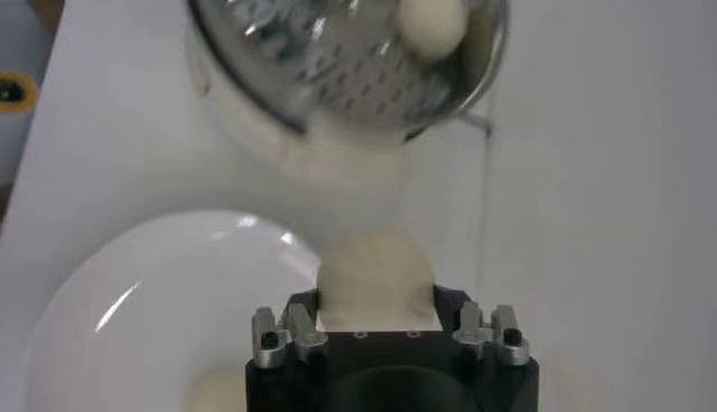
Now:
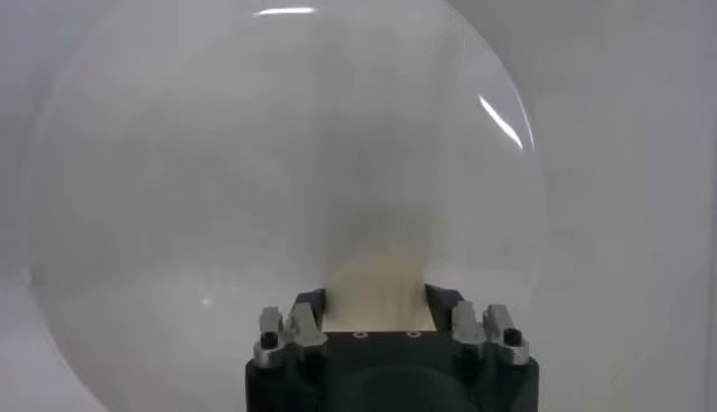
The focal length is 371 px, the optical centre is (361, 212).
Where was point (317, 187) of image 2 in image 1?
[210, 333]
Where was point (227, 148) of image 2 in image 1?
[160, 308]
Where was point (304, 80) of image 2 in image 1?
[212, 272]
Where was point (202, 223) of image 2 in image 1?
[134, 352]
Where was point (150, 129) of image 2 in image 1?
[116, 297]
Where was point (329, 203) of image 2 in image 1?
[216, 342]
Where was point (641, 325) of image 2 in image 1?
out of view
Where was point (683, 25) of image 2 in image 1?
[450, 243]
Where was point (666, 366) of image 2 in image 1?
out of view
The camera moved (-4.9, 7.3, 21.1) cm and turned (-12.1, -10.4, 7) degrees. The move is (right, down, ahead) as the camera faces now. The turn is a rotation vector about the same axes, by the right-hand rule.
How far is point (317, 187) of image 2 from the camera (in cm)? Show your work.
In image 1: (210, 333)
Lens distortion: small
With the camera's turn undone = (210, 333) rotated by (12.1, 10.4, -7) degrees = (298, 259)
Shift in y = 259 - 187 = 72 px
Pixels from centre = 259 - 212 = 47 px
Depth = (focal length × move down - pixels from centre × move ahead) / shift = (371 × 7.3 - 47 × 21.1) / 72 = (2708.3 - 991.7) / 72 = 1716.6 / 72 = 23.8 cm
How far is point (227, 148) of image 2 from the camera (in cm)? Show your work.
In image 1: (160, 308)
Lens distortion: small
With the camera's turn undone = (160, 308) rotated by (12.1, 10.4, -7) degrees = (252, 241)
Shift in y = 241 - 148 = 93 px
Pixels from centre = 241 - 212 = 29 px
Depth = (focal length × move down - pixels from centre × move ahead) / shift = (371 × 7.3 - 29 × 21.1) / 93 = (2708.3 - 611.9) / 93 = 2096.4 / 93 = 22.5 cm
